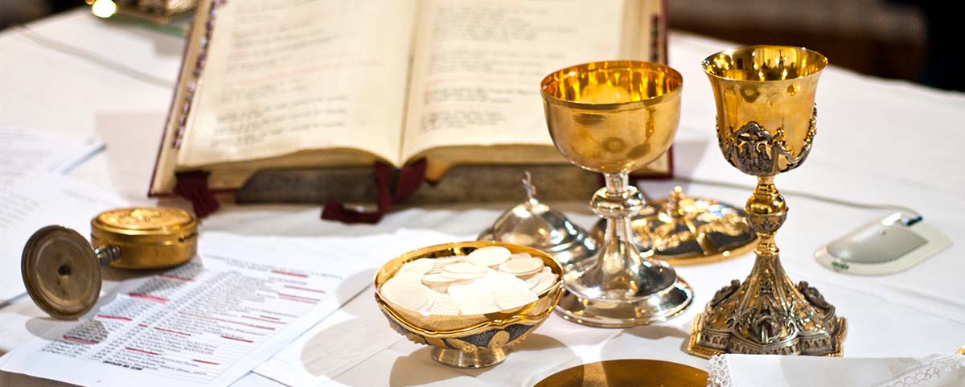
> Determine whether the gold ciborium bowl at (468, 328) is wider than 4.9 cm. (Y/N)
Y
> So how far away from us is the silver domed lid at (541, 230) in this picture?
127 cm
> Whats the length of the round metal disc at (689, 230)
14 cm
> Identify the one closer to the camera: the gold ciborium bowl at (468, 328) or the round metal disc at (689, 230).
the gold ciborium bowl
